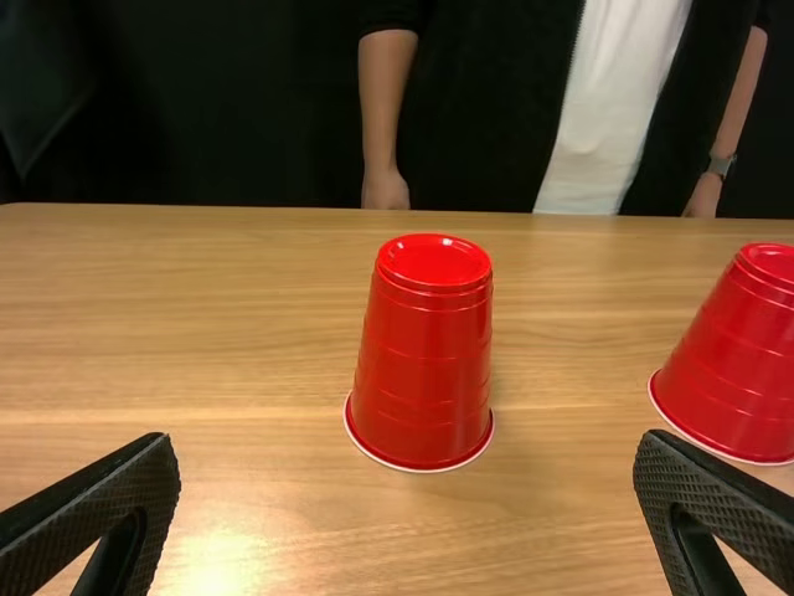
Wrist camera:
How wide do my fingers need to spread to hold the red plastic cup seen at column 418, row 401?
Best guess: 2.8 in.
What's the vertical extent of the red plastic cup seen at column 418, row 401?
It stands 4.5 in high.
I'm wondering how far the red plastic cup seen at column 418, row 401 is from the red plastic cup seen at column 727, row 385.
Somewhere around 7.5 in.
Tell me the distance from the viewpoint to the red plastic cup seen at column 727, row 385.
11.4 in or so.
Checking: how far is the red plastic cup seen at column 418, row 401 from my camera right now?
About 10.1 in from the camera.
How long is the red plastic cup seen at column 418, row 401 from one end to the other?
It's 5.3 in long.
